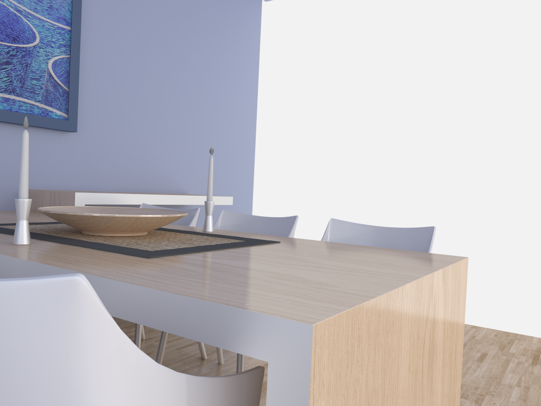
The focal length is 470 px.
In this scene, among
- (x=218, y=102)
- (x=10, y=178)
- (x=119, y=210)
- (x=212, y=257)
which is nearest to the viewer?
(x=212, y=257)

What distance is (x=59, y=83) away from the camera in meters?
2.72

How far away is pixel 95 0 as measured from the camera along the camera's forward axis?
296cm

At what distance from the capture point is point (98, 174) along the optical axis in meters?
3.04

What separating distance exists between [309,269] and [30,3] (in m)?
2.37

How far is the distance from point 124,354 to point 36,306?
12cm

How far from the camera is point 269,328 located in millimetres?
666

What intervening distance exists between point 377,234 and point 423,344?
34.2 inches

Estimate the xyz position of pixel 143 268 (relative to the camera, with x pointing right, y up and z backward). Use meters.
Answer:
(-0.27, -0.14, -0.99)

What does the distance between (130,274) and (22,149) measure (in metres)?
0.59

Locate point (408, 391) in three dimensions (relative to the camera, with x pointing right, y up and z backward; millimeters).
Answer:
(296, -405, -1005)

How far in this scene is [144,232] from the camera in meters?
1.62

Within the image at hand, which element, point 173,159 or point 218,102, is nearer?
point 173,159

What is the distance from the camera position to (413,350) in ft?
3.34

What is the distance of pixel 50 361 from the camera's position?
1.77ft

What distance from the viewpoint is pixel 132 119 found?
10.6ft

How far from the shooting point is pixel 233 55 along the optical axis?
162 inches

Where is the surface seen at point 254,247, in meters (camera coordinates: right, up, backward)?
(-0.05, -0.14, -1.44)

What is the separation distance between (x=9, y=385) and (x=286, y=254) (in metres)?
0.84

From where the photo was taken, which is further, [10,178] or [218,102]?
[218,102]

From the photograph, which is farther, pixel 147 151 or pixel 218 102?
pixel 218 102

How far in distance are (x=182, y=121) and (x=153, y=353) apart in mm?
1837

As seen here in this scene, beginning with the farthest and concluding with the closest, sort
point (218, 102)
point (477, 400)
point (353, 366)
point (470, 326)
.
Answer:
point (218, 102)
point (470, 326)
point (477, 400)
point (353, 366)
